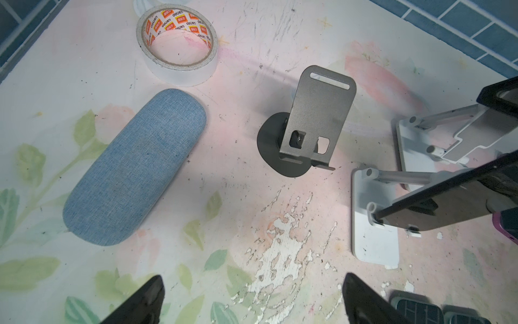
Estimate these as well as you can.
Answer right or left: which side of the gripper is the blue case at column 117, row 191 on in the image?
Left.

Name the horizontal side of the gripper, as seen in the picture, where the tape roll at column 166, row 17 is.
Left.

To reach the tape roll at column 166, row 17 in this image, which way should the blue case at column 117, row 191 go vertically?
Up.

